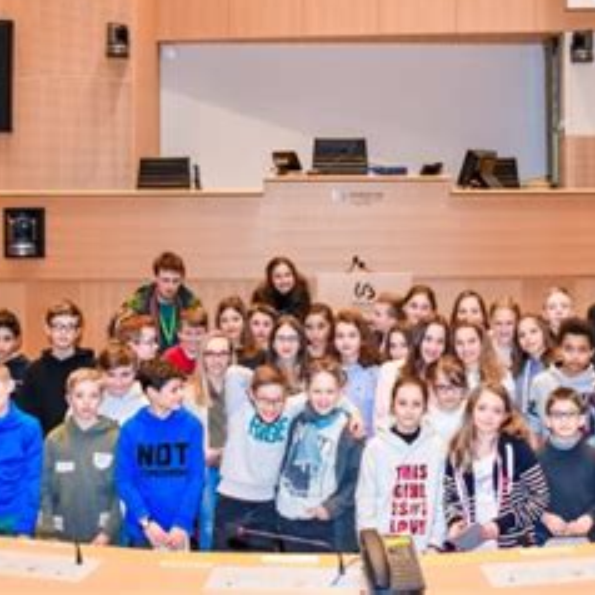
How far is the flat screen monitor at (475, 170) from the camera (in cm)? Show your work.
Edge pixels: (456, 180), (498, 180)
Real size parallel to the image plane ≈ 28.5 cm
Apparent size = 498 - 456 = 42 px
Focal length ≈ 1080 px
Distance = focal length · real size / apparent size = 1080 · 28.5 / 42 = 732.9 cm
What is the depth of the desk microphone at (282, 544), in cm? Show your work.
Edge pixels: (237, 526), (346, 570)
Real size parallel to the image plane ≈ 41.3 cm
Apparent size = √((346 - 237)² + (570 - 526)²) = 118 px
Distance = focal length · real size / apparent size = 1080 · 41.3 / 118 = 378.0 cm
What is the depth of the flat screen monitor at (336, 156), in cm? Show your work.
Edge pixels: (312, 157), (368, 157)
Real size parallel to the image plane ≈ 36.4 cm
Apparent size = 368 - 312 = 56 px
Distance = focal length · real size / apparent size = 1080 · 36.4 / 56 = 702.0 cm
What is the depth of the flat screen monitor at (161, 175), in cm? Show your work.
Edge pixels: (136, 173), (192, 173)
Real size parallel to the image plane ≈ 37.1 cm
Apparent size = 192 - 136 = 56 px
Distance = focal length · real size / apparent size = 1080 · 37.1 / 56 = 715.5 cm
